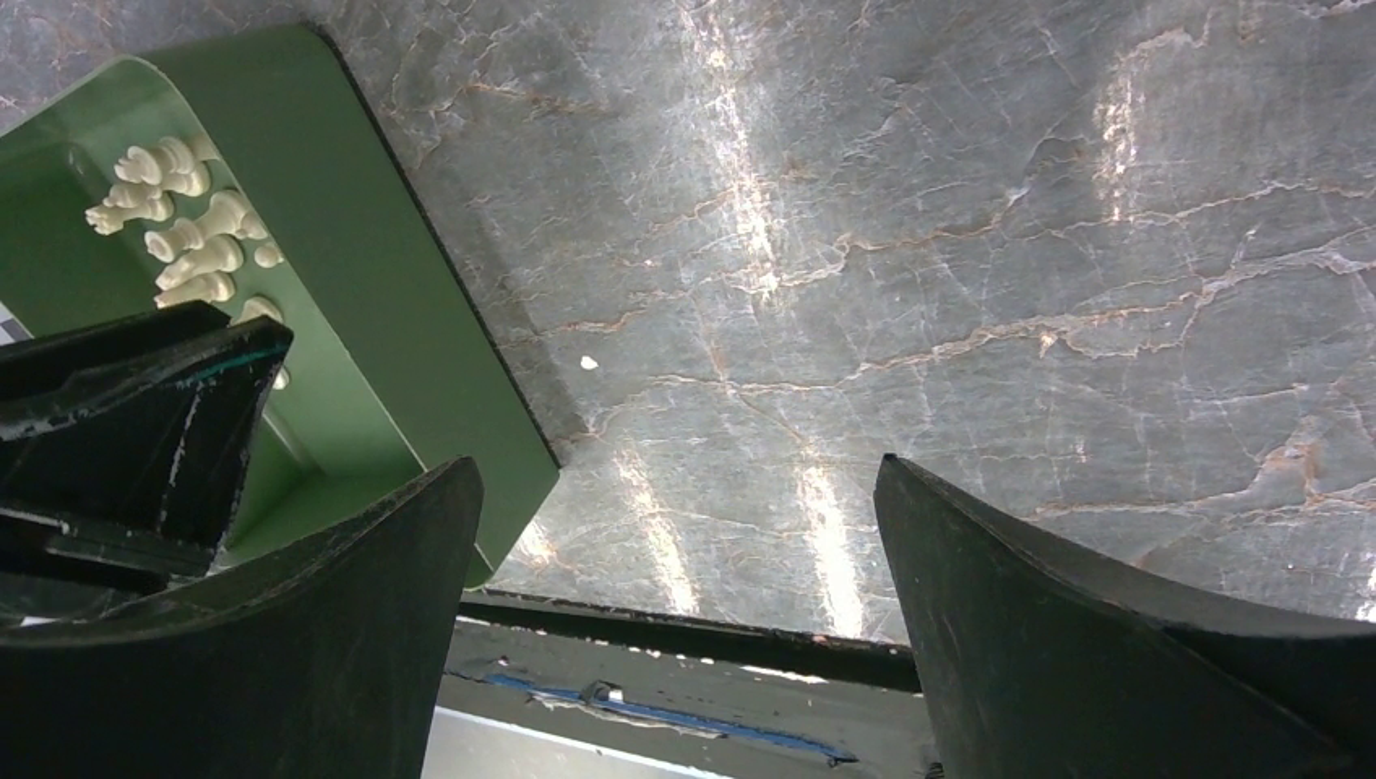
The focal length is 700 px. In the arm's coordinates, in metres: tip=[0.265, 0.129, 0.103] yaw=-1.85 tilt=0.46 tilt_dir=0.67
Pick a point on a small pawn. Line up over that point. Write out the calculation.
Small pawn: at (107, 218)
Where the gripper would land: (788, 283)
Offset right in the image ≈ -0.275 m
Offset up in the image ≈ -0.005 m, ignoring height (the point only appears above the landing spot because of the viewpoint)
Image right, in the arm's axes = (cos(yaw), sin(yaw)) = (cos(-1.85), sin(-1.85)) = (-0.276, -0.961)
Image up, in the arm's axes = (-sin(yaw), cos(yaw)) = (0.961, -0.276)
Move = offset right × image right + offset up × image up = -0.275 × (-0.276, -0.961) + (-0.005) × (0.961, -0.276) = (0.071, 0.266) m
New position = tip + move = (0.265, 0.129) + (0.071, 0.266) = (0.336, 0.395) m
Distance to move = √(0.071² + 0.266²) = 0.275 m
Lined up to begin with (within 0.02 m)? 0.275 ≥ 0.02, so no
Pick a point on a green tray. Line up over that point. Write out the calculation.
Green tray: at (398, 401)
Where the gripper would land: (788, 283)
Offset right in the image ≈ -0.119 m
Offset up in the image ≈ -0.040 m
Image right, in the arm's axes = (cos(yaw), sin(yaw)) = (cos(-1.85), sin(-1.85)) = (-0.276, -0.961)
Image up, in the arm's axes = (-sin(yaw), cos(yaw)) = (0.961, -0.276)
Move = offset right × image right + offset up × image up = -0.119 × (-0.276, -0.961) + (-0.040) × (0.961, -0.276) = (-0.006, 0.125) m
New position = tip + move = (0.265, 0.129) + (-0.006, 0.125) = (0.259, 0.254) m
Distance to move = √((-0.006)² + 0.125²) = 0.125 m
Lined up to begin with (within 0.02 m)? 0.125 ≥ 0.02, so no
